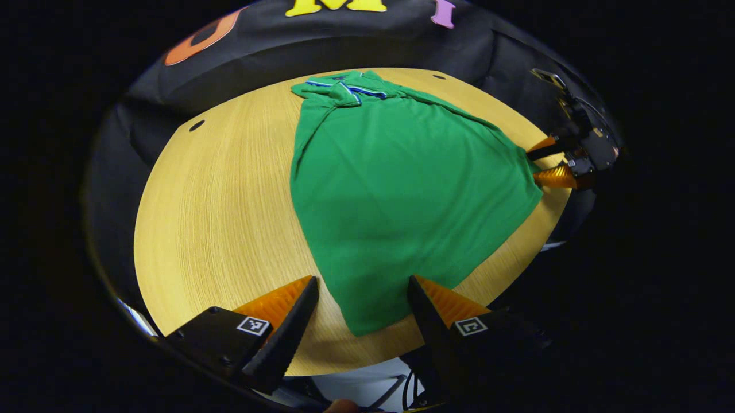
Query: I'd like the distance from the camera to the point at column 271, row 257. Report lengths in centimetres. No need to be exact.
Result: 14 cm
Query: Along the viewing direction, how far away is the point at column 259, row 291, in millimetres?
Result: 121 mm
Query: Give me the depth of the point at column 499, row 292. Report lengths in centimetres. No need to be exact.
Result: 13 cm
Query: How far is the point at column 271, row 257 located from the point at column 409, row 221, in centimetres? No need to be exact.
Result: 13 cm
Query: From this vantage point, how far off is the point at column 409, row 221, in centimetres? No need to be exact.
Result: 16 cm
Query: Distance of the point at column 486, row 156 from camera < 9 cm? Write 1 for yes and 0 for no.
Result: 0
